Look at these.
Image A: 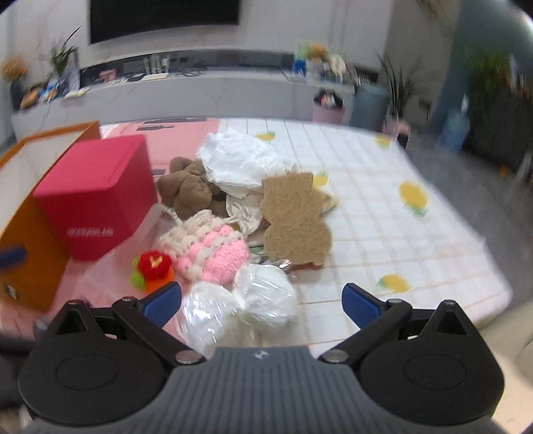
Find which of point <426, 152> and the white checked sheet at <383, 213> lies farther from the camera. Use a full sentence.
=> From the camera's viewpoint, the farther of point <426, 152> and the white checked sheet at <383, 213> is point <426, 152>.
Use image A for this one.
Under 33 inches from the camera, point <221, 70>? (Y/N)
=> N.
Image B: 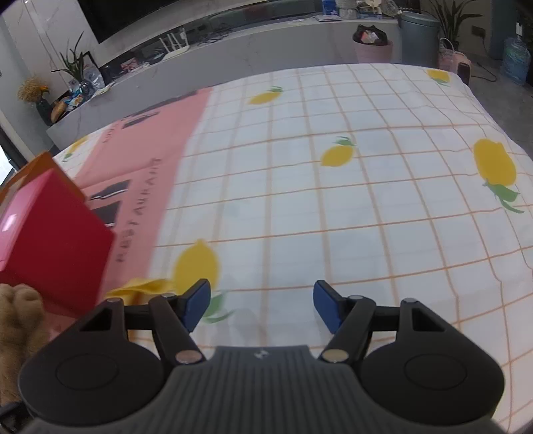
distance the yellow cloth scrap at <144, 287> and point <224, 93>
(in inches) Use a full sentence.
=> Between the yellow cloth scrap at <144, 287> and point <224, 93>, the distance is 14.1 inches.
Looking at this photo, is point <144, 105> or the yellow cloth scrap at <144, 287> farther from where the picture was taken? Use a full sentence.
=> When point <144, 105> and the yellow cloth scrap at <144, 287> are compared by camera distance, the farther is point <144, 105>.
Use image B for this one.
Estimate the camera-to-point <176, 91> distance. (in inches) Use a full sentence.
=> Seen from the camera, point <176, 91> lies at a depth of 57.9 inches.
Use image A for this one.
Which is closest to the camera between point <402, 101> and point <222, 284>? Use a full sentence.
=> Between point <222, 284> and point <402, 101>, the nearer to the camera turns out to be point <222, 284>.
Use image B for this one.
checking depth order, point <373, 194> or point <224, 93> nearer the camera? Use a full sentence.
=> Depth-wise, of point <373, 194> and point <224, 93>, the nearer is point <373, 194>.
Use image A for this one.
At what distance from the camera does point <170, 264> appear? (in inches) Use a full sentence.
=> The distance between the lens and point <170, 264> is 9.0 inches.
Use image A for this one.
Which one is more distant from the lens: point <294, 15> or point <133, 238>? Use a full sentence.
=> Checking point <294, 15> against point <133, 238>, the farther from the camera turns out to be point <294, 15>.
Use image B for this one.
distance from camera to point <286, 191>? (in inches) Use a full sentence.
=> Relative to the camera, point <286, 191> sits at a depth of 9.3 inches.
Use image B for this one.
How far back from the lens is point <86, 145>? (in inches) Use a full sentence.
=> Point <86, 145> sits 18.9 inches from the camera.
